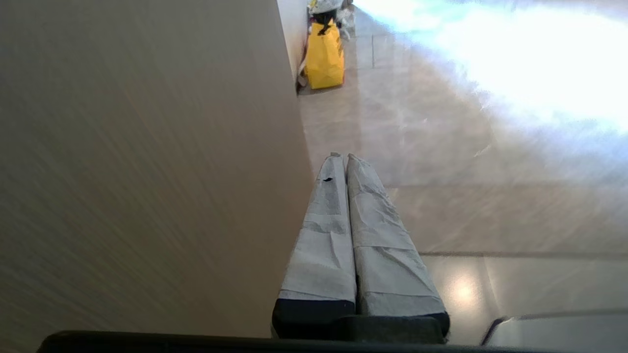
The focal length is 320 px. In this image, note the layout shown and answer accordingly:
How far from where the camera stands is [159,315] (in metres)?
0.202

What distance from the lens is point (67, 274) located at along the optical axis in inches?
5.68

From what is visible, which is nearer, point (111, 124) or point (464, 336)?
point (111, 124)

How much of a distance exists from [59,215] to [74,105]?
2.05 inches

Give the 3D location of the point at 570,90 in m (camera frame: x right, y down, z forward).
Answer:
(1.031, -0.365, 1.276)

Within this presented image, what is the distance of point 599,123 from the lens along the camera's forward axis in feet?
3.686

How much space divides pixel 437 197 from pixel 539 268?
1.040ft

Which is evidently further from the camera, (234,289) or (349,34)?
(349,34)

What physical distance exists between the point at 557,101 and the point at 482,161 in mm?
489

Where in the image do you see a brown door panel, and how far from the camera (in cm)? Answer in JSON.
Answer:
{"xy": [147, 172], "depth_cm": 19.8}

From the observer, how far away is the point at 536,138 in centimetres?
111.1

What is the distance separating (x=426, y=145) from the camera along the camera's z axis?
1.165 metres

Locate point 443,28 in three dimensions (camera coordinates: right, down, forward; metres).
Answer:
(0.746, -0.889, 1.841)

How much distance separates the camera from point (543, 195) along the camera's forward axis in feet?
3.090

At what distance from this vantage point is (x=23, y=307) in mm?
126

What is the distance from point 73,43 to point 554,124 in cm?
141.1

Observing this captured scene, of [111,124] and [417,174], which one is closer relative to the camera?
[111,124]

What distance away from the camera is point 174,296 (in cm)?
21.7
